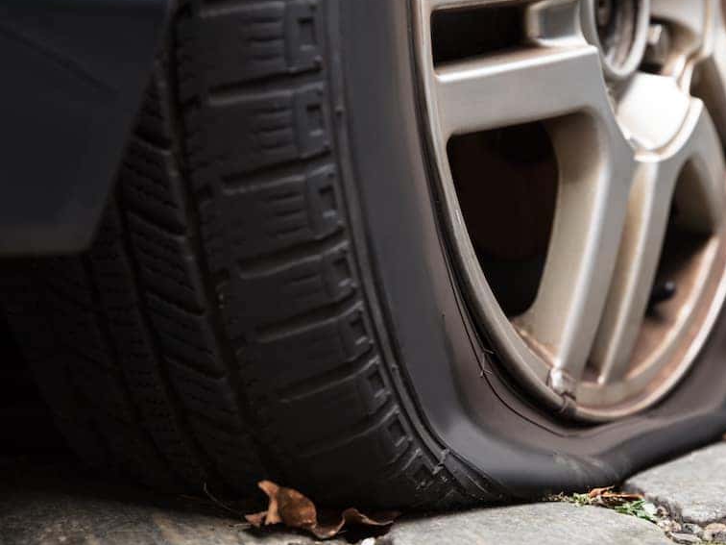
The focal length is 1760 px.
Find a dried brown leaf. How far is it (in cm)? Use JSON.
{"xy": [308, 514], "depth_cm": 61.8}
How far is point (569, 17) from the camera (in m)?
0.700
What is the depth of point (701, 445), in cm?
78.5
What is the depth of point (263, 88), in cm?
57.1
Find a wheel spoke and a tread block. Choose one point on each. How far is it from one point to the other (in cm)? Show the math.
Wheel spoke: pixel (650, 230), depth ≈ 75.2 cm
Tread block: pixel (258, 132), depth ≈ 57.0 cm
Gap across the image ≈ 14.8 cm
Depth gap = 75.2 − 57.0 = 18.2 cm
Distance = √(gap across the image² + depth gap²) = √(14.8² + 18.2²) = 23.5 cm
